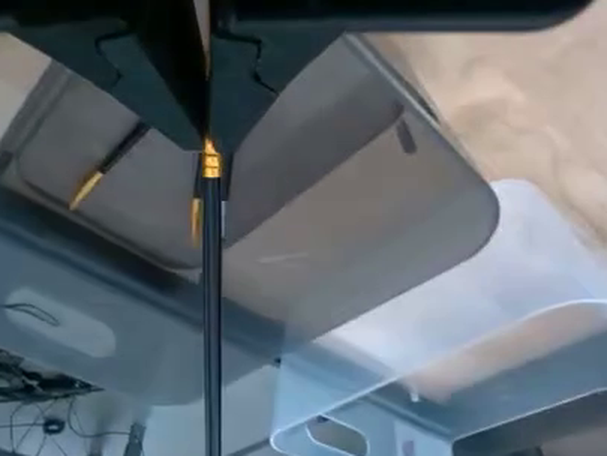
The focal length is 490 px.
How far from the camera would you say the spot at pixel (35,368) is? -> About 87.2 inches
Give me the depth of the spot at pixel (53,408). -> About 98.6 inches
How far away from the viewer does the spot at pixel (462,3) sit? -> About 1.4 inches
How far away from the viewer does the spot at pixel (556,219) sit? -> About 9.2 inches
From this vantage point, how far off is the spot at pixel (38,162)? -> About 8.2 inches
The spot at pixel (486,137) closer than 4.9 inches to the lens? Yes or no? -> No
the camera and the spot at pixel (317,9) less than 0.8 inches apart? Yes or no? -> No
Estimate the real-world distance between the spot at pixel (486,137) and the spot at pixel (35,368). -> About 98.5 inches
